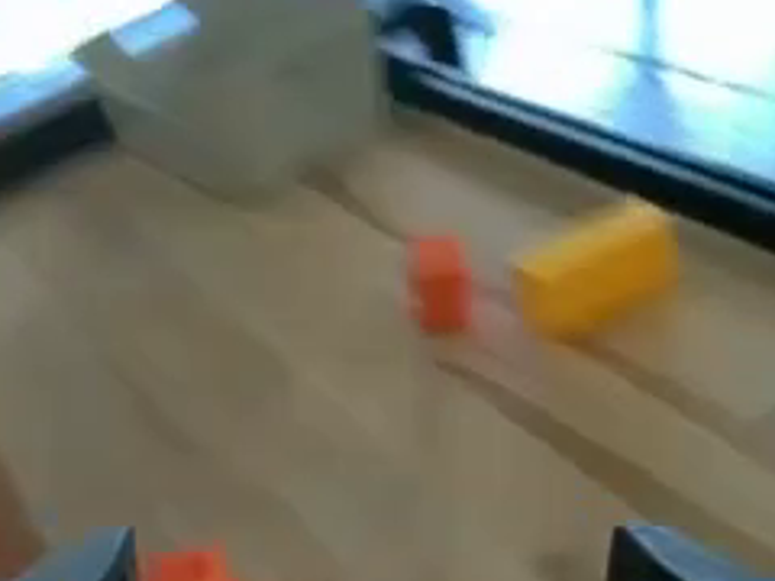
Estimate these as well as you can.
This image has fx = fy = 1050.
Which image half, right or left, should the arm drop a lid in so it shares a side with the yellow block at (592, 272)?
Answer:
Right.
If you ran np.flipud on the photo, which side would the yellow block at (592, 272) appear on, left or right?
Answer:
Right.
